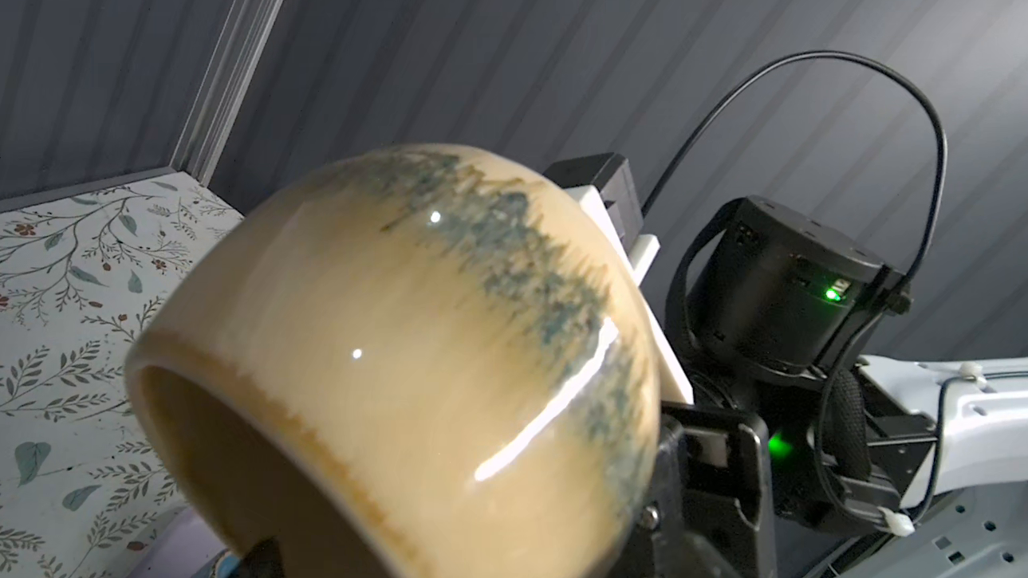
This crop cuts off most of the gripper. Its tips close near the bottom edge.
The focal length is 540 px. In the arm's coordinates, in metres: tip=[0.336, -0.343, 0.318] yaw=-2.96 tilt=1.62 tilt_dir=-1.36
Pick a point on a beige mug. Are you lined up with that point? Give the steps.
Beige mug: pixel (394, 368)
Spot straight below the gripper: (473, 571)
Offset right in the picture ~ -0.030 m
Offset up in the picture ~ -0.004 m
Picture right, in the arm's axes = (cos(yaw), sin(yaw)) = (cos(-2.96), sin(-2.96)) = (-0.984, -0.181)
Picture up, in the arm's axes = (-sin(yaw), cos(yaw)) = (0.181, -0.984)
Move = offset right * picture right + offset up * picture up = -0.030 * (-0.984, -0.181) + (-0.004) * (0.181, -0.984) = (0.029, 0.009) m
Goal = tip + move = (0.336, -0.343) + (0.029, 0.009) = (0.365, -0.334) m
Length of the move = sqrt(0.029**2 + 0.009**2) = 0.030 m
Lined up (within 0.02 m)? 0.030 >= 0.02, so no
